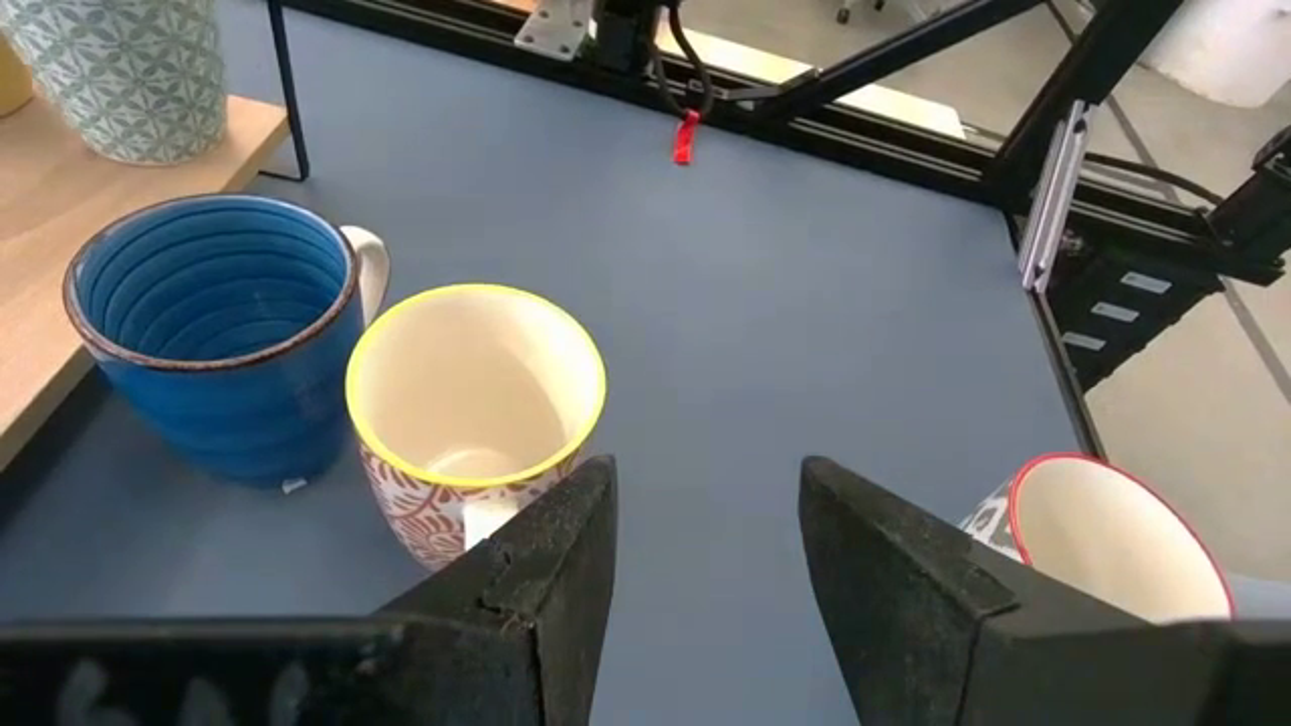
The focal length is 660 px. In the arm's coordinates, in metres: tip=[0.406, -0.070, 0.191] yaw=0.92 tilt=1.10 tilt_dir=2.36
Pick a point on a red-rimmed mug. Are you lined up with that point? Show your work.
Red-rimmed mug: pixel (1100, 545)
Going straight down, the gripper lands: below the picture
Error right in the picture ≈ 0.200 m
Error up in the picture ≈ 0.062 m
Picture right, in the arm's axes = (cos(yaw), sin(yaw)) = (cos(0.92), sin(0.92)) = (0.606, 0.796)
Picture up, in the arm's axes = (-sin(yaw), cos(yaw)) = (-0.796, 0.606)
Move = error right * picture right + error up * picture up = 0.200 * (0.606, 0.796) + 0.062 * (-0.796, 0.606) = (0.072, 0.197) m
Target = tip + move = (0.406, -0.070) + (0.072, 0.197) = (0.478, 0.127) m
Length of the move = sqrt(0.072^2 + 0.197^2) = 0.210 m
Lined up (within 0.02 m)? 0.210 >= 0.02, so no
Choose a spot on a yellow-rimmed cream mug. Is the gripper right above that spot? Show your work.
Yellow-rimmed cream mug: pixel (475, 436)
Going straight down, the gripper lands: below the picture
Error right in the picture ≈ -0.051 m
Error up in the picture ≈ 0.110 m
Picture right, in the arm's axes = (cos(yaw), sin(yaw)) = (cos(0.92), sin(0.92)) = (0.606, 0.796)
Picture up, in the arm's axes = (-sin(yaw), cos(yaw)) = (-0.796, 0.606)
Move = error right * picture right + error up * picture up = -0.051 * (0.606, 0.796) + 0.110 * (-0.796, 0.606) = (-0.118, 0.026) m
Target = tip + move = (0.406, -0.070) + (-0.118, 0.026) = (0.288, -0.044) m
Length of the move = sqrt((-0.118)^2 + 0.026^2) = 0.121 m
Lined up (within 0.02 m)? 0.121 >= 0.02, so no
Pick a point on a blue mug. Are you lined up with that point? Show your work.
Blue mug: pixel (212, 331)
Going straight down, the gripper lands: below the picture
Error right in the picture ≈ -0.163 m
Error up in the picture ≈ 0.131 m
Picture right, in the arm's axes = (cos(yaw), sin(yaw)) = (cos(0.92), sin(0.92)) = (0.606, 0.796)
Picture up, in the arm's axes = (-sin(yaw), cos(yaw)) = (-0.796, 0.606)
Move = error right * picture right + error up * picture up = -0.163 * (0.606, 0.796) + 0.131 * (-0.796, 0.606) = (-0.203, -0.050) m
Target = tip + move = (0.406, -0.070) + (-0.203, -0.050) = (0.203, -0.120) m
Length of the move = sqrt((-0.203)^2 + (-0.050)^2) = 0.209 m
Lined up (within 0.02 m)? 0.209 >= 0.02, so no
